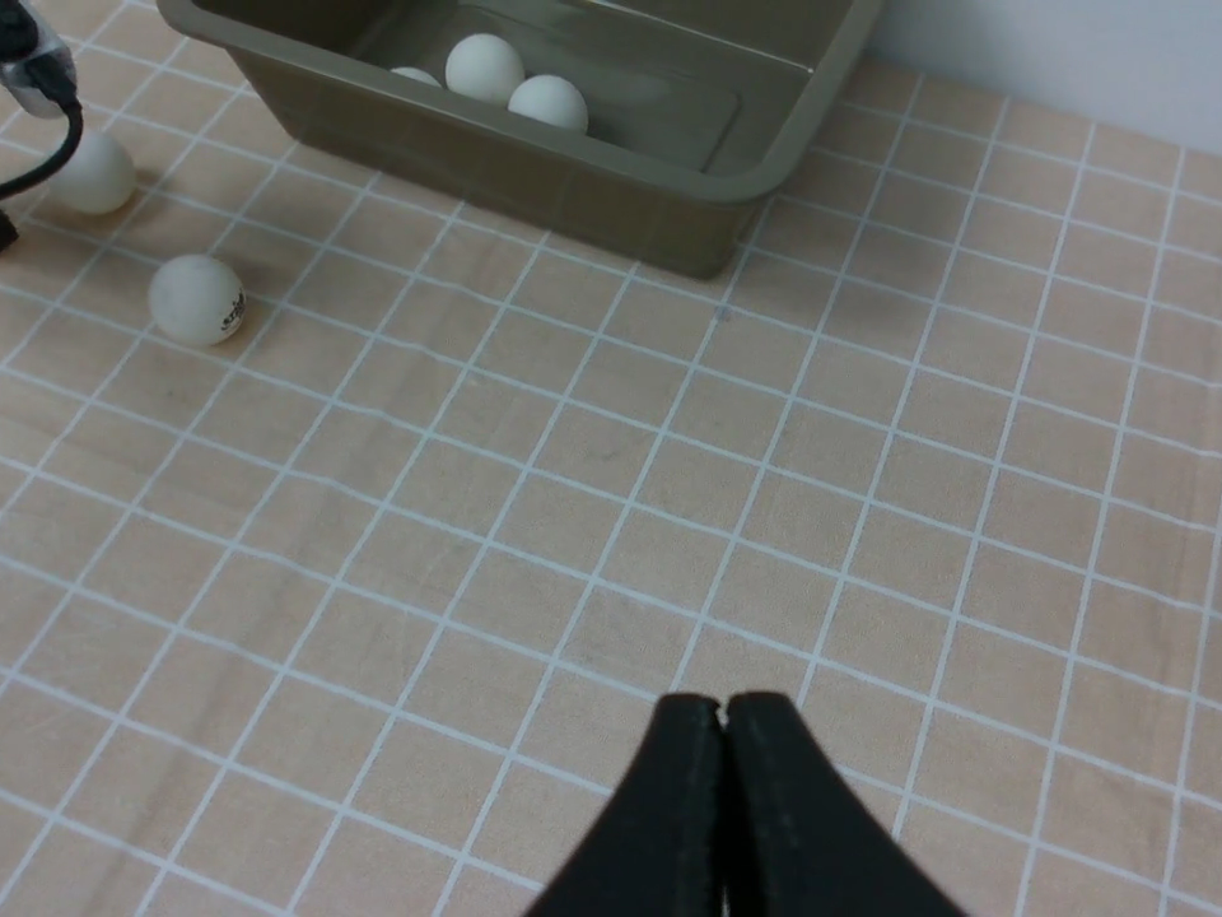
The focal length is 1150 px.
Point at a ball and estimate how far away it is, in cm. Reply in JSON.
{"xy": [197, 297], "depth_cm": 50.4}
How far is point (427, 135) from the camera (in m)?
0.532
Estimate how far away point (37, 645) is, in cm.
45.2
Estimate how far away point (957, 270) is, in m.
0.572
